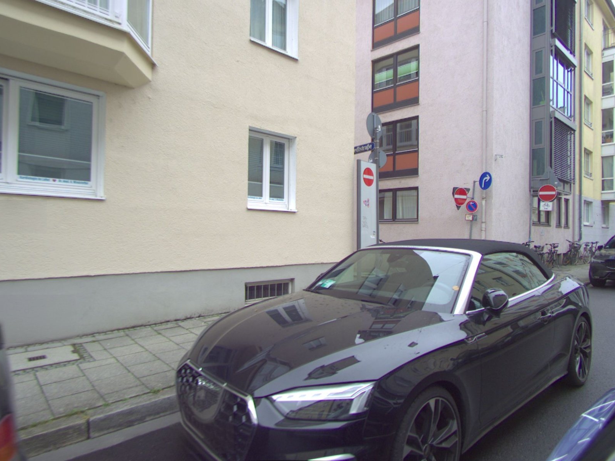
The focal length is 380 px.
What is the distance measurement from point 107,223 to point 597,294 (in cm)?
1081

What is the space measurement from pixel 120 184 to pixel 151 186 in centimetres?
41

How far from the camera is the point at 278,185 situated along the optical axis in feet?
23.2

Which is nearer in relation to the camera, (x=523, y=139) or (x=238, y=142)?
(x=238, y=142)

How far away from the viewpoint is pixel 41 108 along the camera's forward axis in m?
4.53

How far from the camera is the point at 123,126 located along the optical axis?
5004 millimetres

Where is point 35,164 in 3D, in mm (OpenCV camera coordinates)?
(-3309, -766, 4458)

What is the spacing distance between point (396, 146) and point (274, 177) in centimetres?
1342

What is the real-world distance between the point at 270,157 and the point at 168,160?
2.04m

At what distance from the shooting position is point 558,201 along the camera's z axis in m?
17.5

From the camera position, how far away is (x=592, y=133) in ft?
70.0

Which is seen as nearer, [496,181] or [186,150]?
[186,150]

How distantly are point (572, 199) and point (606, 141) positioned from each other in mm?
7235

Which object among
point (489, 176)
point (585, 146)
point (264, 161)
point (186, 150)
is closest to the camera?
point (186, 150)

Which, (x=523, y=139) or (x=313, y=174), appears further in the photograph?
(x=523, y=139)

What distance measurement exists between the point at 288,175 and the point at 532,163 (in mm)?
12032

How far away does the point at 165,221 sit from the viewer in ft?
17.8

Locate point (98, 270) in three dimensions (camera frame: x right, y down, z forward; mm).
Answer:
(-2704, 496, 4801)

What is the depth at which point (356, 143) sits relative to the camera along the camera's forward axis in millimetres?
8297

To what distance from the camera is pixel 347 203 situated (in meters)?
8.13

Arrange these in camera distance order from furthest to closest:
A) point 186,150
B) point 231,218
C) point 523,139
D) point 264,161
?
point 523,139, point 264,161, point 231,218, point 186,150

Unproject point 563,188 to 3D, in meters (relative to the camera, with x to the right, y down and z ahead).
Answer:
(10.14, -1.62, 15.74)

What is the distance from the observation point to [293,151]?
7.27m
